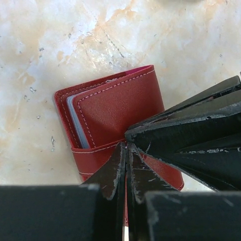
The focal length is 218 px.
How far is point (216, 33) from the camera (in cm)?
20.7
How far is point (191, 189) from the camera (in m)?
0.22
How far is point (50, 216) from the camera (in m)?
0.03
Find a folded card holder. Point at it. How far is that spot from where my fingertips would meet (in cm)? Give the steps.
Where the fingertips would meet: at (126, 148), depth ≈ 14.9 cm
Folded card holder: at (111, 107), depth ≈ 14.9 cm
Ahead = object depth − fingertip depth = 14.9 − 14.9 = 0.0 cm
Right of the fingertips ≈ -1.0 cm
Down from the fingertips ≈ -2.8 cm
Straight-line distance = √(ahead² + right² + down²) = √(0.0² + (-1.0)² + (-2.8)²) = 3.0 cm
